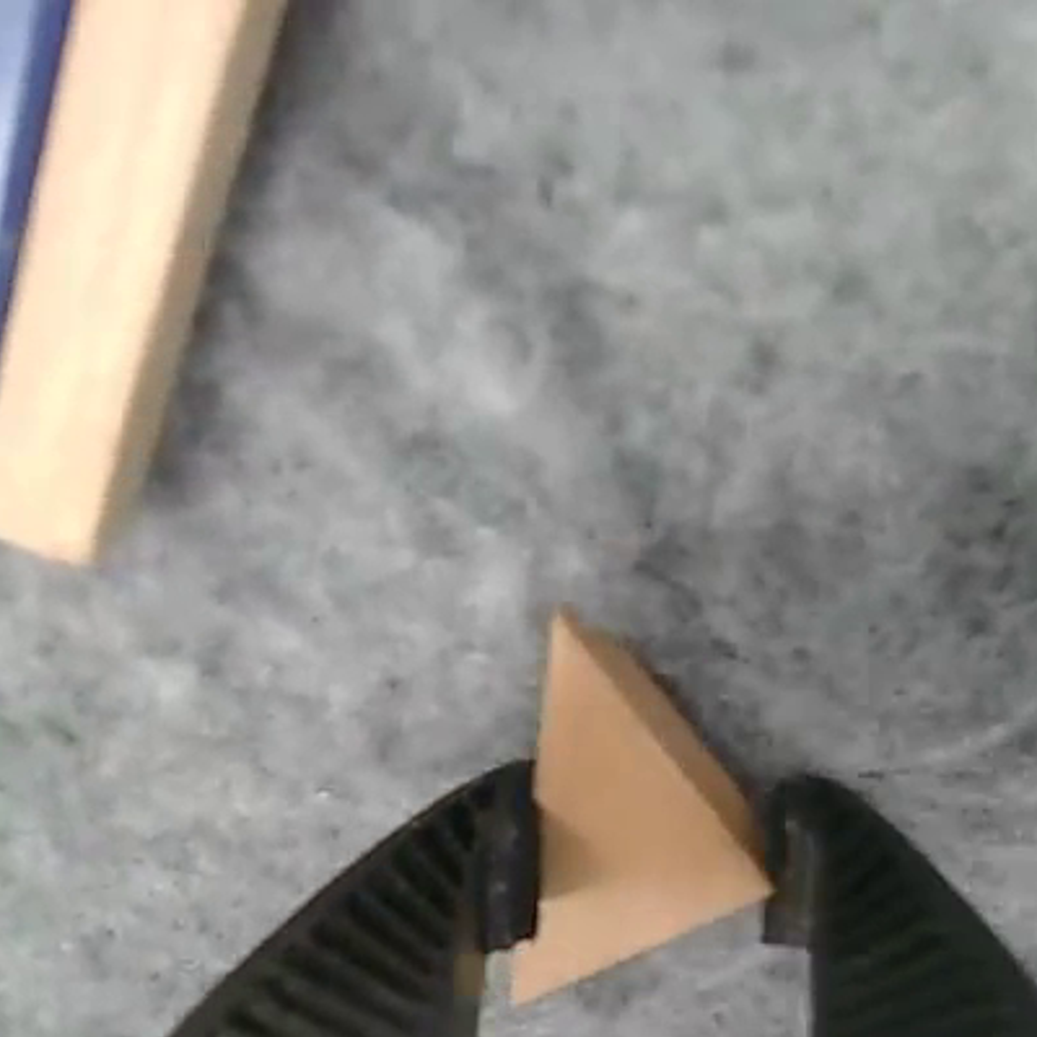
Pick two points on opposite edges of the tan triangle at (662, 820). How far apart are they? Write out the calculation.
Real size ≈ 2.0 cm
Endpoints: (541, 807), (752, 830)
Apparent size = √((752 - 541)² + (830 - 807)²) = 212 px
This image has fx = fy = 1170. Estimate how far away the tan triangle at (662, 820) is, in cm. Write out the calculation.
Depth = focal length · real size / apparent size = 1170 · 2.0 / 212 = 11.0 cm
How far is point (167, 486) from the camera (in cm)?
10.6
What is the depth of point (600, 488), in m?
0.104
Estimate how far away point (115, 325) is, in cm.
9.0
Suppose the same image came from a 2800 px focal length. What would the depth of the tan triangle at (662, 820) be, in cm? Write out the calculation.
Depth = focal length · real size / apparent size = 2800 · 2.0 / 212 = 26.4 cm
